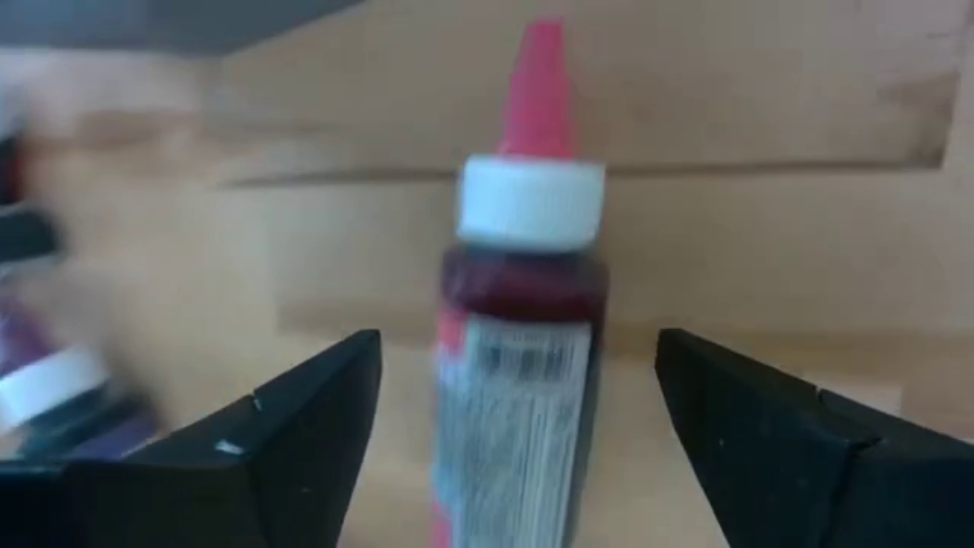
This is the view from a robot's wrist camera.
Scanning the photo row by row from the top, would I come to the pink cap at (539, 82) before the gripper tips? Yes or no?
Yes
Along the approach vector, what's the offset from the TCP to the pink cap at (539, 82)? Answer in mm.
15 millimeters
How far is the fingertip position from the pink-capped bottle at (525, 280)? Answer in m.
0.028 meters
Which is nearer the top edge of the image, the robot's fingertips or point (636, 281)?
Point (636, 281)
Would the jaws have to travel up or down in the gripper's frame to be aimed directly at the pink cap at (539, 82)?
Up
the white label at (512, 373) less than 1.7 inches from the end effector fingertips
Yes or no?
Yes
